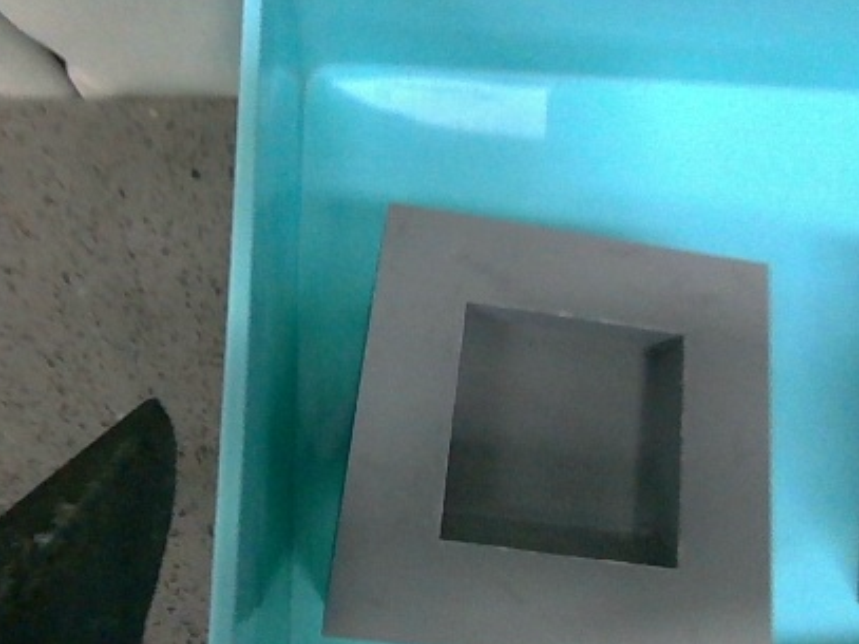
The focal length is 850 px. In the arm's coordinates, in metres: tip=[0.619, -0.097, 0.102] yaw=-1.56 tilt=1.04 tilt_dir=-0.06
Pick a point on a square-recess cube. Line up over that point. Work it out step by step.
Square-recess cube: pixel (558, 501)
Where the gripper would land: (440, 544)
Gap right in the image ≈ 0.026 m
Gap up in the image ≈ 0.011 m
Image right, in the arm's axes = (cos(yaw), sin(yaw)) = (cos(-1.56), sin(-1.56)) = (0.011, -1.000)
Image up, in the arm's axes = (-sin(yaw), cos(yaw)) = (1.000, 0.011)
Move = gap right × image right + gap up × image up = 0.026 × (0.011, -1.000) + 0.011 × (1.000, 0.011) = (0.011, -0.026) m
New position = tip + move = (0.619, -0.097) + (0.011, -0.026) = (0.630, -0.123) m
Length of the move = √(0.011² + (-0.026)²) = 0.028 m
Lined up before moving (within 0.02 m)? 0.028 ≥ 0.02, so no
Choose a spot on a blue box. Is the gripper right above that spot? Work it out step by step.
Blue box: pixel (826, 68)
Where the gripper would land: (440, 544)
Gap right in the image ≈ 0.140 m
Gap up in the image ≈ 0.172 m
Image right, in the arm's axes = (cos(yaw), sin(yaw)) = (cos(-1.56), sin(-1.56)) = (0.011, -1.000)
Image up, in the arm's axes = (-sin(yaw), cos(yaw)) = (1.000, 0.011)
Move = gap right × image right + gap up × image up = 0.140 × (0.011, -1.000) + 0.172 × (1.000, 0.011) = (0.174, -0.138) m
New position = tip + move = (0.619, -0.097) + (0.174, -0.138) = (0.793, -0.235) m
Length of the move = √(0.174² + (-0.138)²) = 0.222 m
Lined up (within 0.02 m)? 0.222 ≥ 0.02, so no
